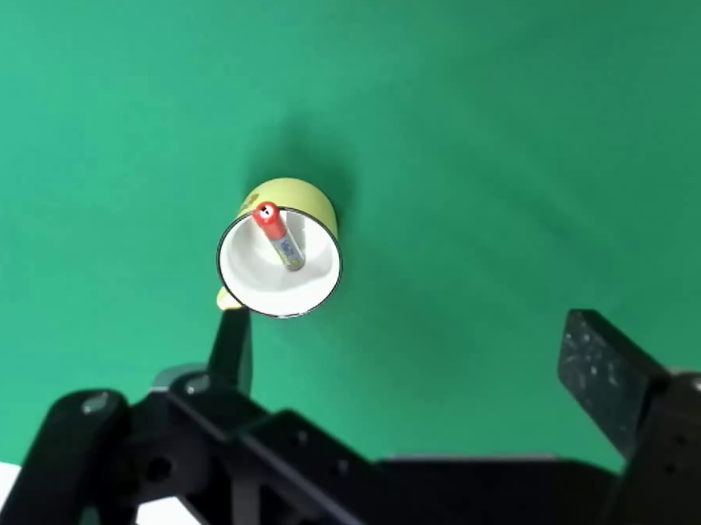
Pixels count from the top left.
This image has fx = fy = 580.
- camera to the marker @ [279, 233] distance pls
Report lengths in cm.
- About 43.2 cm
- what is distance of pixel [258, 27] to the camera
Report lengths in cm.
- About 43.2 cm
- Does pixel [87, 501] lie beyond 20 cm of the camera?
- No
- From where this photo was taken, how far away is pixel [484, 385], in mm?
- About 596 mm
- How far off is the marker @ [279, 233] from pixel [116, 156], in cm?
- About 16.5 cm
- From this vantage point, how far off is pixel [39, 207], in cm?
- About 49.2 cm
